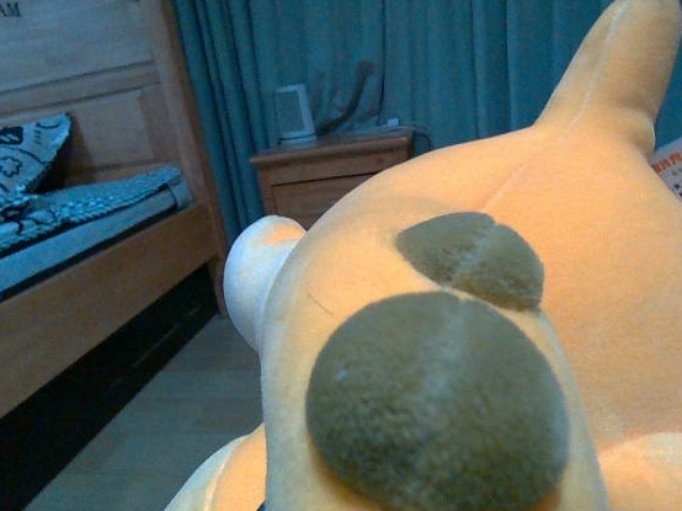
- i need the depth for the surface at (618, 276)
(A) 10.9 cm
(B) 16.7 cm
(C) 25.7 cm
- (A) 10.9 cm
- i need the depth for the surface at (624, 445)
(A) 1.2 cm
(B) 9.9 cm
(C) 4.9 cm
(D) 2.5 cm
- (B) 9.9 cm
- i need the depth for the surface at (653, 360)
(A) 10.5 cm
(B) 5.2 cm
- (A) 10.5 cm
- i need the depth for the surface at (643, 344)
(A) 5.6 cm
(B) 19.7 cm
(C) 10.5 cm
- (C) 10.5 cm
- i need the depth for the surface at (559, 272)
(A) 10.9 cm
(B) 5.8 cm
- (A) 10.9 cm
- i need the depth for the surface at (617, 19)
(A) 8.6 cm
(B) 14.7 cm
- (B) 14.7 cm
